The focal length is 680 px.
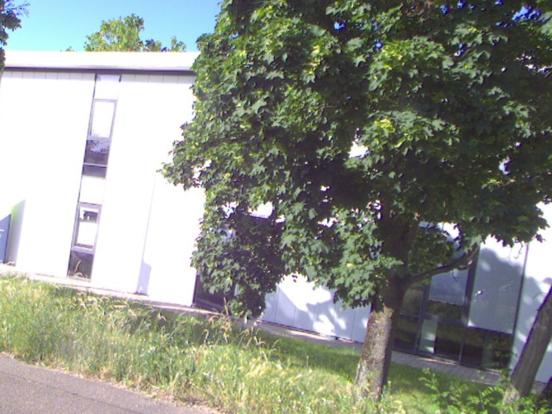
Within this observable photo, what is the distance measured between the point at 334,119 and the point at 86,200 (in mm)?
19213

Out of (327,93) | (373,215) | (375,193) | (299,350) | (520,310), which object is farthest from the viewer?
(520,310)

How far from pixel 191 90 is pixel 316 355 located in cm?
1121

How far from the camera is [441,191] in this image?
7.22 metres

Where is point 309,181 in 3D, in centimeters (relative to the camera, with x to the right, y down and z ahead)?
(32, -25, 738)

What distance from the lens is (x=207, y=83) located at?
6356mm

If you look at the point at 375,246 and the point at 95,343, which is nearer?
the point at 95,343

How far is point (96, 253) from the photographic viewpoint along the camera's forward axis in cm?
2435

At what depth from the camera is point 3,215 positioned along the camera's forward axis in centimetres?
2560

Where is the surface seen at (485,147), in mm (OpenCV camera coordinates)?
(1692, -472, 6216)

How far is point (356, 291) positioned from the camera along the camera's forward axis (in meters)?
9.37

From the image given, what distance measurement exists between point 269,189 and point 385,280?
6.15 ft

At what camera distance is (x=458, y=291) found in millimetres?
20395

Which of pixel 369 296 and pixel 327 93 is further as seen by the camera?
pixel 369 296

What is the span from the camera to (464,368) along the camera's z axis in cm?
1985

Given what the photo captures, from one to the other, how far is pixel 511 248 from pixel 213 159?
4589 millimetres

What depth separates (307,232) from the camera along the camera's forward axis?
7.58m

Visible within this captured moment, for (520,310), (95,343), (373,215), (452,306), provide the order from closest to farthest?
(95,343) → (373,215) → (520,310) → (452,306)

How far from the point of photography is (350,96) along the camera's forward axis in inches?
244

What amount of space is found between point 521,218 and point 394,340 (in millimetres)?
3441

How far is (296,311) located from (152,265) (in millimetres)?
5395

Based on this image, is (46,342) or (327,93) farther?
(46,342)

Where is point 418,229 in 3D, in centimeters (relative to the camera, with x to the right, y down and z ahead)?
(179, 29, 943)
